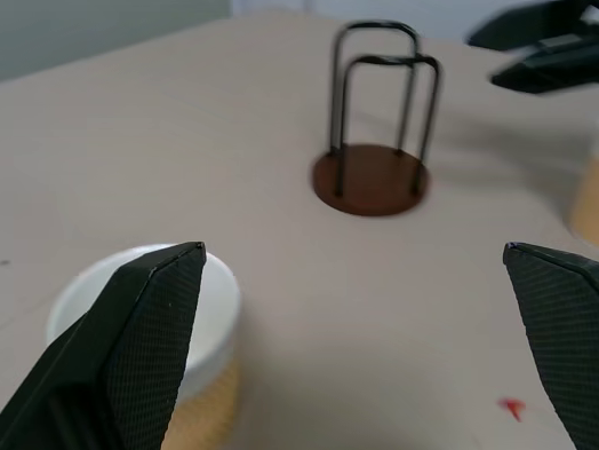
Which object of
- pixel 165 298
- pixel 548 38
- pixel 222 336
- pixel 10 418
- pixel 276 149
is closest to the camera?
pixel 10 418

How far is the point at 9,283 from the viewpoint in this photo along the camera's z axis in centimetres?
31.4

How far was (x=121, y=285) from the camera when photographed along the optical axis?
0.244 feet

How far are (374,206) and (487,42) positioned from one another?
0.141 meters

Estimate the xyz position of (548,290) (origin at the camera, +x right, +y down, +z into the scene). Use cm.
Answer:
(4.8, 1.3, 8.6)

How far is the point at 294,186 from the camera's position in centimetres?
39.1

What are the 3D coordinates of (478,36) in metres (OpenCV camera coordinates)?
(0.124, -0.132, 0.308)

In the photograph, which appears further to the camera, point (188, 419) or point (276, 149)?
point (276, 149)

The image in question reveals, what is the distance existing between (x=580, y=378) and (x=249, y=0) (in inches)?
45.22

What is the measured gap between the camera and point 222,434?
0.729 ft

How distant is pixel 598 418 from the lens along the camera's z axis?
71 millimetres

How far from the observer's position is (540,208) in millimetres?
356

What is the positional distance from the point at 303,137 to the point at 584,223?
25.7 cm

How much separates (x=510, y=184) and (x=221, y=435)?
0.303 m

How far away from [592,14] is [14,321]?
16.50 inches

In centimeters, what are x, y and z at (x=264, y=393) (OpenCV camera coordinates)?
(-1.9, 9.2, 24.6)

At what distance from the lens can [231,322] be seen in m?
0.180

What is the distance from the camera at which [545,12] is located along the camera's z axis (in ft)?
0.954

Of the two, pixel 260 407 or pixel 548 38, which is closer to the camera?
pixel 260 407

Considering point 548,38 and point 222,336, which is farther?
point 548,38

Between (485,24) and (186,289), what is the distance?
30.1cm

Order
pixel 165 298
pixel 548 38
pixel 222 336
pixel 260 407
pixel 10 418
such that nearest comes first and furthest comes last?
1. pixel 10 418
2. pixel 165 298
3. pixel 222 336
4. pixel 260 407
5. pixel 548 38

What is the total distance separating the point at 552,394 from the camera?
8.3 cm
